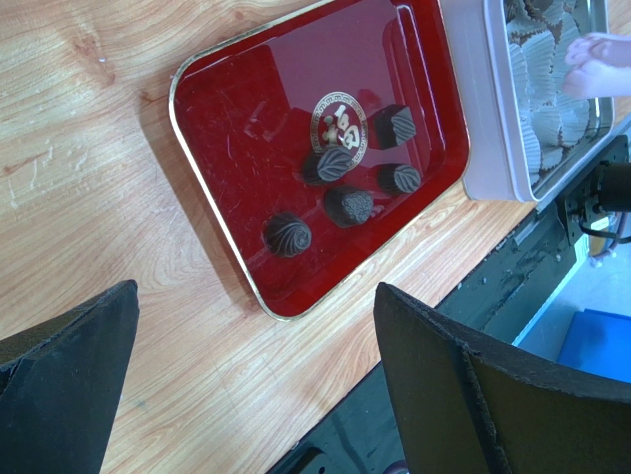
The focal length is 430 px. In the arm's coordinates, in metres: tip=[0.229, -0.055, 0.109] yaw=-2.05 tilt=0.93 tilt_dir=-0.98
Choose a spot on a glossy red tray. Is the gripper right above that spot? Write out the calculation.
Glossy red tray: at (352, 53)
Spot straight below the gripper: (155, 259)
Offset right in the image ≈ 0.142 m
Offset up in the image ≈ 0.136 m
Image right, in the arm's axes = (cos(yaw), sin(yaw)) = (cos(-2.05), sin(-2.05)) = (-0.461, -0.887)
Image up, in the arm's axes = (-sin(yaw), cos(yaw)) = (0.887, -0.461)
Move = offset right · image right + offset up · image up = 0.142 · (-0.461, -0.887) + 0.136 · (0.887, -0.461) = (0.055, -0.189) m
Target = tip + move = (0.229, -0.055) + (0.055, -0.189) = (0.284, -0.244) m
Distance to move = √(0.055² + (-0.189)²) = 0.197 m
Lined up (within 0.02 m)? 0.197 ≥ 0.02, so no
